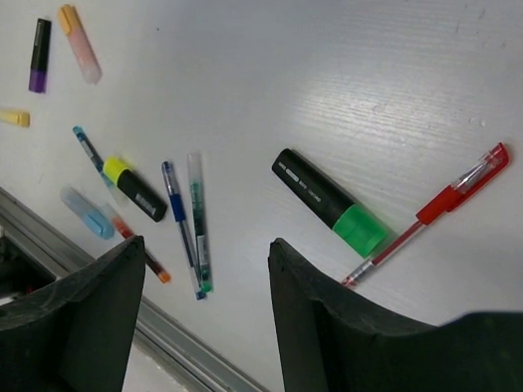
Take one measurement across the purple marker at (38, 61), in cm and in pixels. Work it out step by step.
True span ≈ 10.4 cm
Edges: (36, 93), (43, 19)
Span in pixels = √((43 − 36)² + (93 − 19)²) = 74 px
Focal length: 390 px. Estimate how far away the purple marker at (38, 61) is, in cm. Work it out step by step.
Depth = focal length × true span / span in pixels = 390 × 10.4 / 74 = 54.8 cm
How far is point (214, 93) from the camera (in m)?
0.37
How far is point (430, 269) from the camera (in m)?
0.27
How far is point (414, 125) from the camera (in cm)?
26.4
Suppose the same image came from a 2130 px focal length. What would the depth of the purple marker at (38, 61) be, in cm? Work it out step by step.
Depth = focal length × true span / span in pixels = 2130 × 10.4 / 74 = 299.4 cm
